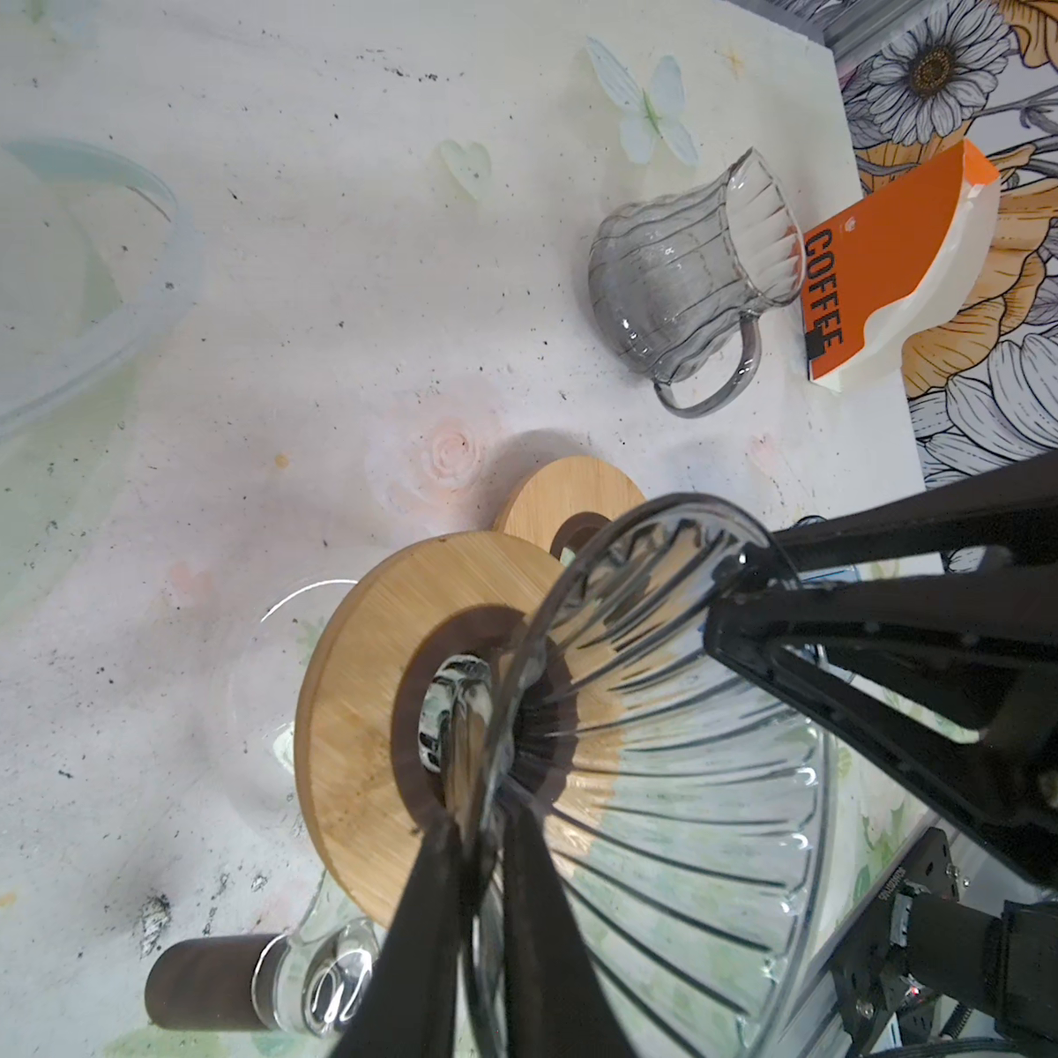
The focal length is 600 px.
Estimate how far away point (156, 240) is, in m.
0.243
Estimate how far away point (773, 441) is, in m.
0.479
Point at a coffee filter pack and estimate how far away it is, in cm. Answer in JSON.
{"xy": [876, 274], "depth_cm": 46.7}
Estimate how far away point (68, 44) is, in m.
0.234
